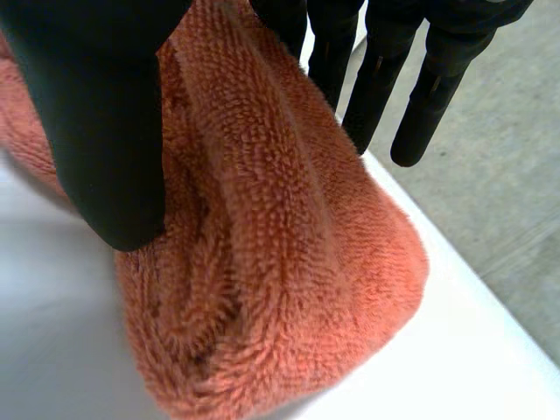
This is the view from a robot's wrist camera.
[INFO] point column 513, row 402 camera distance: 26.1cm.
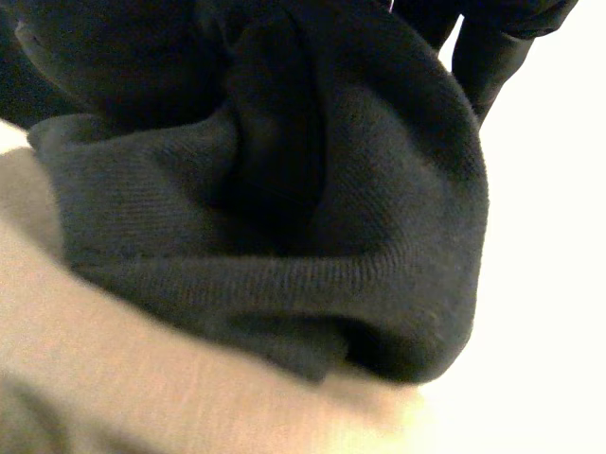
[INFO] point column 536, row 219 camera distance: 50.0cm.
